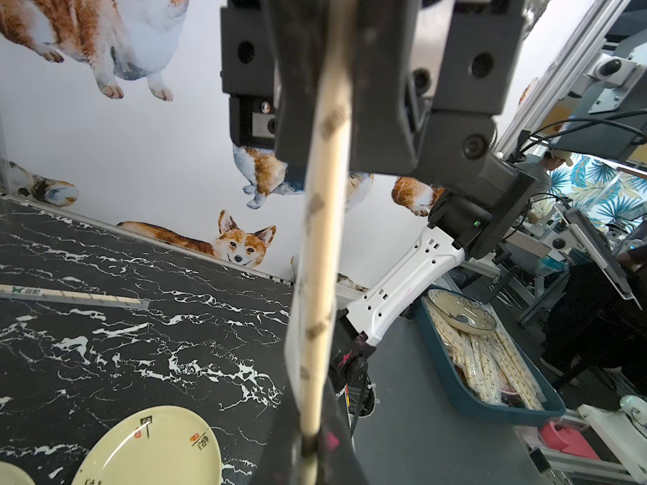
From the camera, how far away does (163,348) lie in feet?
1.400

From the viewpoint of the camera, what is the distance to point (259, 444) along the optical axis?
1.266 ft

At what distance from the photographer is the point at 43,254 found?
0.461m

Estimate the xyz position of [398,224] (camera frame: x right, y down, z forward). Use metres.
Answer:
(0.186, -0.045, 0.698)

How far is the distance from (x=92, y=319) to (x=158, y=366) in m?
0.129

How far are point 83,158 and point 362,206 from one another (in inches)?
24.99

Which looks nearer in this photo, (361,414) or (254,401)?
(254,401)

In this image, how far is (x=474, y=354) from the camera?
0.654 meters

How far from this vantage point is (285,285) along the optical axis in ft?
2.240

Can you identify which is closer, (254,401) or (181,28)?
(254,401)

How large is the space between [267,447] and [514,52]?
0.124 meters

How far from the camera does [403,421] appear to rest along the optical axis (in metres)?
0.518

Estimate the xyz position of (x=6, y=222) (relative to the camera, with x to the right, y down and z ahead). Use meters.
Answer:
(-0.596, -0.035, 0.476)

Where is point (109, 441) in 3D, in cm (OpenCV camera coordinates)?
(-24.9, 21.6, 30.5)

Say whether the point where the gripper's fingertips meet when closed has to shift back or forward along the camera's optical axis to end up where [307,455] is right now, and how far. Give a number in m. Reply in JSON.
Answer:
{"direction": "back", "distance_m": 0.031}

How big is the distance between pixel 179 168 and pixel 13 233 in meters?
0.309

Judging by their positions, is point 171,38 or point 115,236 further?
point 115,236

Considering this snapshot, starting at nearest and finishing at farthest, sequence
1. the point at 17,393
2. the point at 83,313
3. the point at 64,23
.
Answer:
the point at 17,393
the point at 83,313
the point at 64,23

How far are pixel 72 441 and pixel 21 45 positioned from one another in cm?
63.7

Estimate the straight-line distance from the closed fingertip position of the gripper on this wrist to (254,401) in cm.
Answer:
39.4

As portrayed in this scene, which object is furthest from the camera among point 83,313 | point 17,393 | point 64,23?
point 64,23

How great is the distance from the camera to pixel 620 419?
700mm

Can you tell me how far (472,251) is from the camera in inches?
14.74

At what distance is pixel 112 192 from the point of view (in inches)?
23.80

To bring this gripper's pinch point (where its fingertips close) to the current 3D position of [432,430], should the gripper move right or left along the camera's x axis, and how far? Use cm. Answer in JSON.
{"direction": "right", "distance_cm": 21.0}

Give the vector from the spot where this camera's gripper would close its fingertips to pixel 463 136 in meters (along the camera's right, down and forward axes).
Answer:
(0.051, -0.082, -0.004)

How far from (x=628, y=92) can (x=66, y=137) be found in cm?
106.0
